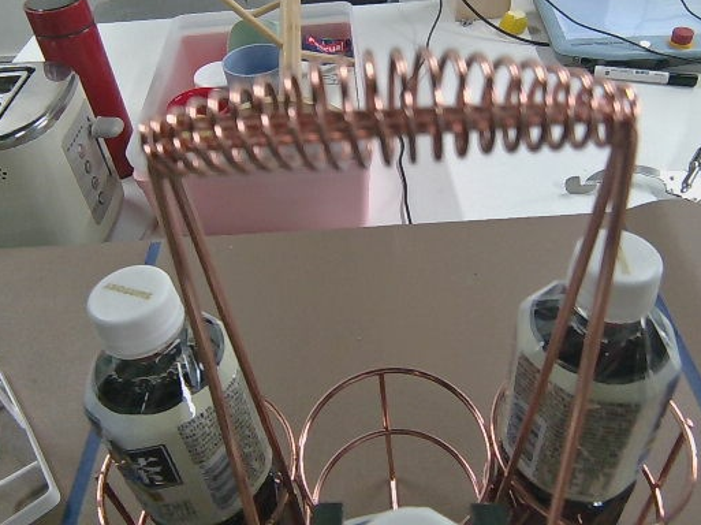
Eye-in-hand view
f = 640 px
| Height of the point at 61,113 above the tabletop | 2.7in |
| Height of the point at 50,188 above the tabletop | 0.8in |
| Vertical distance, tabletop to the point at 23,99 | 3.2in |
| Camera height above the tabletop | 15.0in |
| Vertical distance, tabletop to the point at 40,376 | 0.0in |
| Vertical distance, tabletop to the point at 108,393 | 7.2in |
